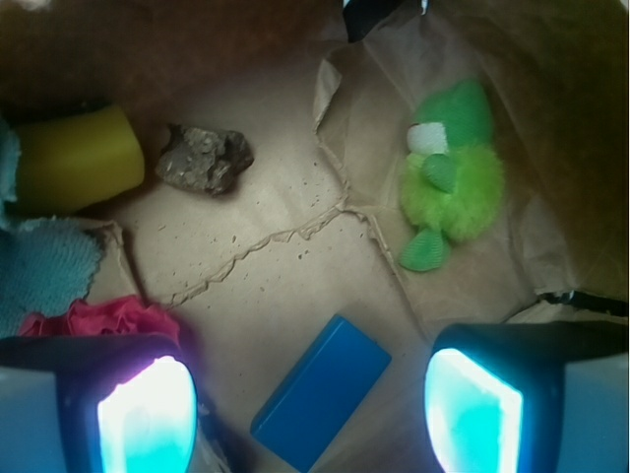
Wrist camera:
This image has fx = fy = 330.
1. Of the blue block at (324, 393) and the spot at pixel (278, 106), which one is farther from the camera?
The spot at pixel (278, 106) is further away.
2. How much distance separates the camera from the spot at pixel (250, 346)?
About 15.4 cm.
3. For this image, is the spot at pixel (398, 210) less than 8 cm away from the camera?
No
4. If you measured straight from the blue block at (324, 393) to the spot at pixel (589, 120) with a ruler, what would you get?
approx 14.6 cm
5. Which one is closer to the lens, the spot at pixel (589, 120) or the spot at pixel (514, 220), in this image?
Going with the spot at pixel (589, 120).
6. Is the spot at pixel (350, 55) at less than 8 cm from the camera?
No
